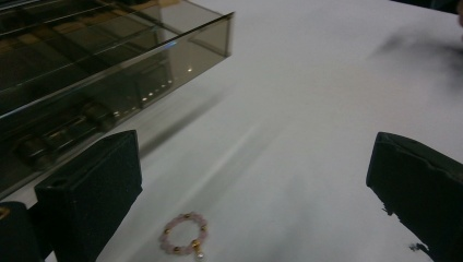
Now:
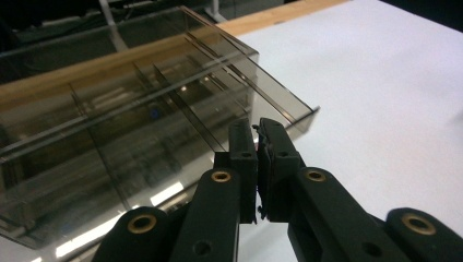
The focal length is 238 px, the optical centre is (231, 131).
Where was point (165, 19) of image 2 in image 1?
out of view
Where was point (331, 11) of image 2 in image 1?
out of view
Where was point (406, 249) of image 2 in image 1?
on the gripper
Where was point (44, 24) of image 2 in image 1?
out of view
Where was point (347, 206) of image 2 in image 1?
on the gripper
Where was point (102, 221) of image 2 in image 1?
out of view
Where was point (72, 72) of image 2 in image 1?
out of view
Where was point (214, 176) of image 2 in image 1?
on the gripper
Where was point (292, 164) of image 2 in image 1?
on the gripper
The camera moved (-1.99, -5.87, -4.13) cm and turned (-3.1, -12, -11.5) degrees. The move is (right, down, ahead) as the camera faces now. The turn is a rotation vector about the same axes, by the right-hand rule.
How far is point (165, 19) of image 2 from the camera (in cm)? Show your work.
Match in image 1: out of view, so can't triangulate
Depth by eye ≈ 27.4 cm
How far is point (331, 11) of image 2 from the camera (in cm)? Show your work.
Match in image 1: out of view, so can't triangulate
Depth by eye ≈ 51.3 cm
